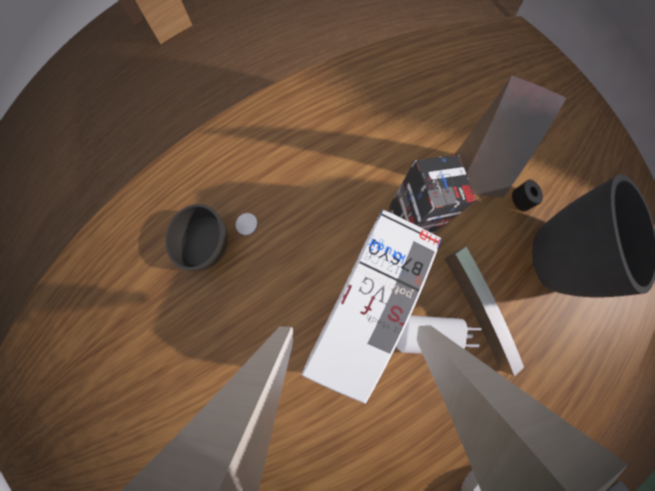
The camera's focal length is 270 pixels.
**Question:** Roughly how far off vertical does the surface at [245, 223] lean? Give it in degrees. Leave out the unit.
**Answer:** 90

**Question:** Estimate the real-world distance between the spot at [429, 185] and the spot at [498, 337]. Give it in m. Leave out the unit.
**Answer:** 0.14

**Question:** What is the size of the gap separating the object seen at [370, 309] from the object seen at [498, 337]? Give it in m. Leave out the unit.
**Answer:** 0.03

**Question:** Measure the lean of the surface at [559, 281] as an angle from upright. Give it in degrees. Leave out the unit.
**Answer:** 9

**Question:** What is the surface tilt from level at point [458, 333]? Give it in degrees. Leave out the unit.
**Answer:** 4

